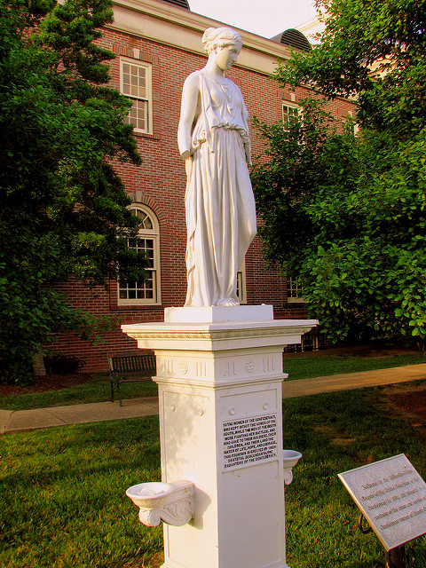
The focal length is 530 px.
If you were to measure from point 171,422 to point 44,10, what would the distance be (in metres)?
9.43

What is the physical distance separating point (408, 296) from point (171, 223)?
1077 centimetres

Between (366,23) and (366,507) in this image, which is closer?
(366,507)

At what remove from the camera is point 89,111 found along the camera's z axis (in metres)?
5.59

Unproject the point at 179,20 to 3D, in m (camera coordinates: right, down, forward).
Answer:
(-1.00, -7.92, 15.96)

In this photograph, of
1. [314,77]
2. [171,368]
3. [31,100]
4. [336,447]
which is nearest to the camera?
[171,368]

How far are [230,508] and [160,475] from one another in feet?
8.58

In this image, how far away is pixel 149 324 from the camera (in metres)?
3.70

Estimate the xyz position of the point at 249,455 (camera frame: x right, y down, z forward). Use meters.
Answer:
(0.25, 1.15, 3.54)

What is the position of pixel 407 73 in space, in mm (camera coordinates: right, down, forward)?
(2565, -2775, 6980)

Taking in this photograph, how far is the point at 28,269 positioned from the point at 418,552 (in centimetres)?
406

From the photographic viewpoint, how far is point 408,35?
23.5ft

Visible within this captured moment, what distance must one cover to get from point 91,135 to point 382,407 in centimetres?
653

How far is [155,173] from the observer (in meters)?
15.6

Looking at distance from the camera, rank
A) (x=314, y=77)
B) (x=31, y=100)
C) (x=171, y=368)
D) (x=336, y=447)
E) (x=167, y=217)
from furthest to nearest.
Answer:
1. (x=167, y=217)
2. (x=314, y=77)
3. (x=336, y=447)
4. (x=31, y=100)
5. (x=171, y=368)

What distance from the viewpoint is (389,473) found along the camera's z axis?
346cm

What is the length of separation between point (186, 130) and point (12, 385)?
372 inches

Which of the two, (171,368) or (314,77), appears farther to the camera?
(314,77)

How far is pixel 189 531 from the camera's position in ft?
11.6

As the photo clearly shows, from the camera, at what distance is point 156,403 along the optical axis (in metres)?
9.78

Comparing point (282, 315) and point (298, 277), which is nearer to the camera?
point (298, 277)

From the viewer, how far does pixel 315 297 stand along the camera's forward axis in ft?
21.0

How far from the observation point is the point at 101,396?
1059 cm
